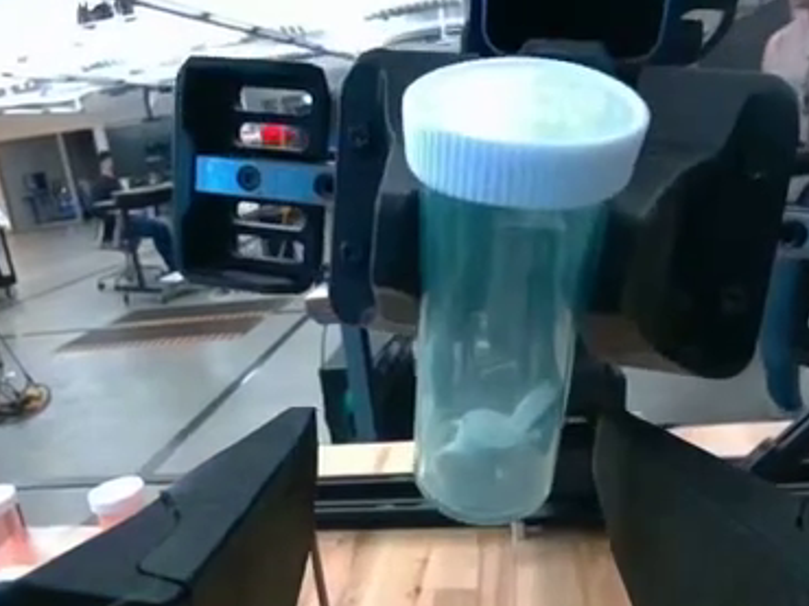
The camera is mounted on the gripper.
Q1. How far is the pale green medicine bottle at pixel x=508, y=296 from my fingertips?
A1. 3.2 cm.

